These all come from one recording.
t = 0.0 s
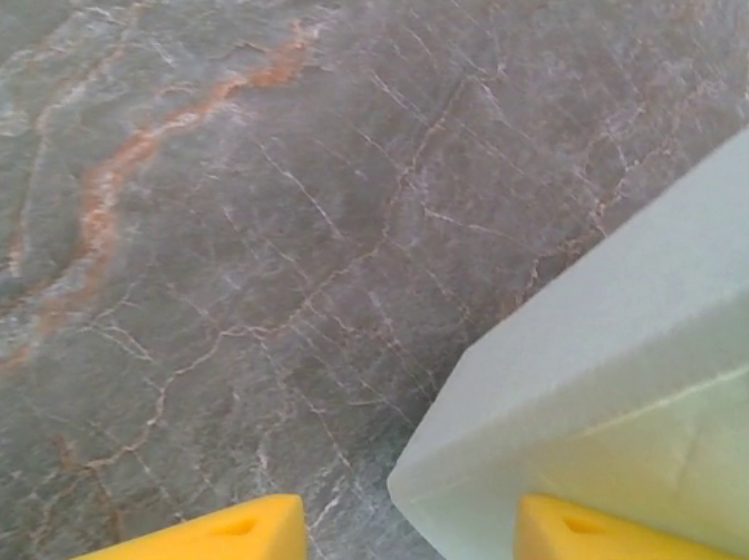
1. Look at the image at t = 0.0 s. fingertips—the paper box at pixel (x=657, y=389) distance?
5 centimeters
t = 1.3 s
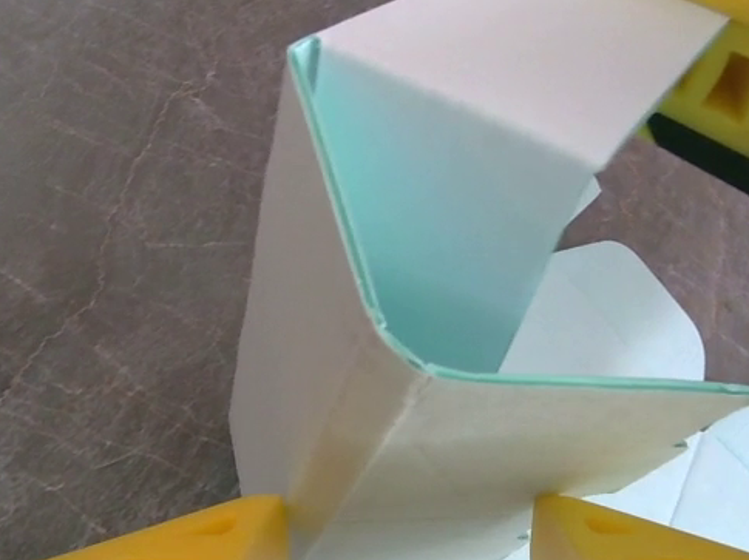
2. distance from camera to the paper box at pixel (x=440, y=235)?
7 centimeters
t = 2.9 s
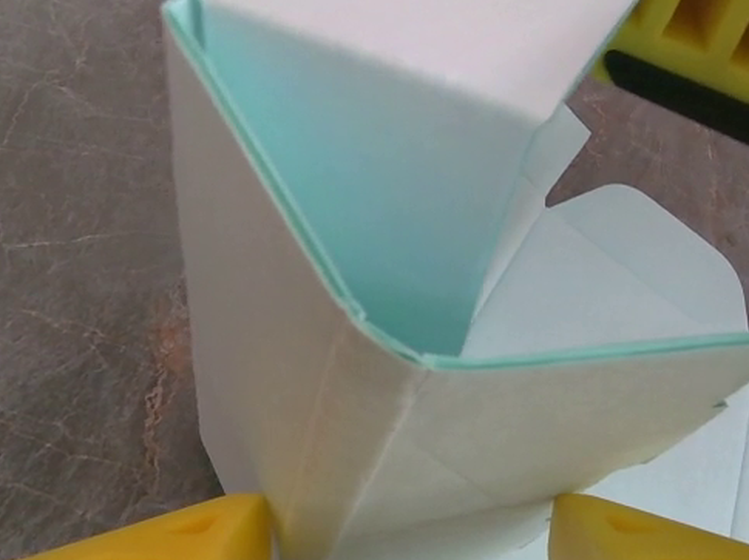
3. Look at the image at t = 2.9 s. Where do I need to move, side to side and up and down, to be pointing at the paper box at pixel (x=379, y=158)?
0 centimeters left, 6 centimeters up
